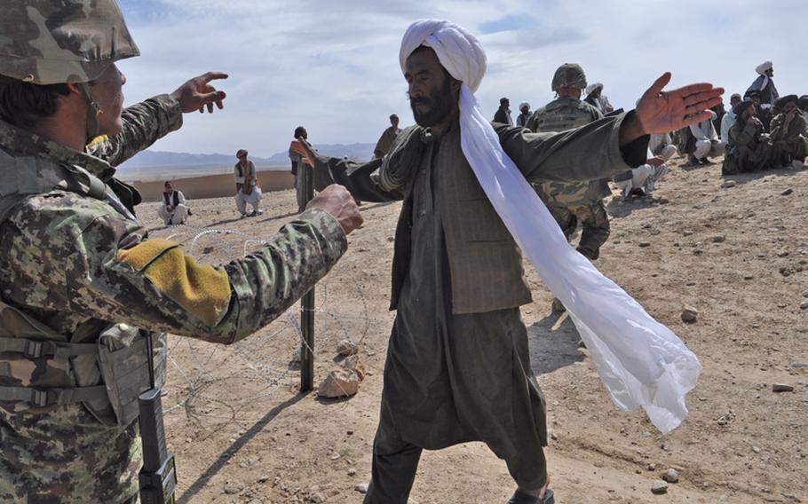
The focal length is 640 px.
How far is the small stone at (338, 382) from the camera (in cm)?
425.6
